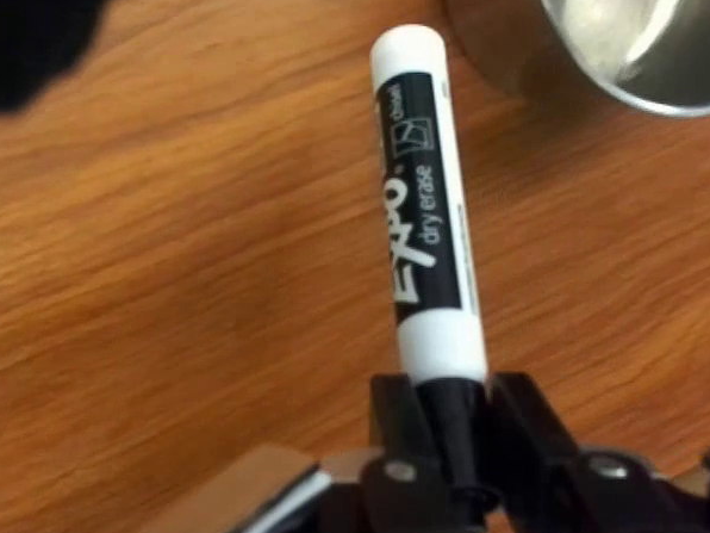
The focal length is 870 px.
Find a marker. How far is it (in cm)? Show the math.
Pixel: (441, 347)
Opposite edges: (392, 275), (474, 265)
Size in pixels = sqrt((474 - 392)^2 + (275 - 265)^2) = 83 px
True size: about 1.6 cm
Distance from the camera = focal length * true size / size in pixels = 870 * 1.6 / 83 = 16.8 cm
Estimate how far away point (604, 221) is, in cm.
30.7
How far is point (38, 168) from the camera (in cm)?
25.2
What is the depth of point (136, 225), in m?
0.263
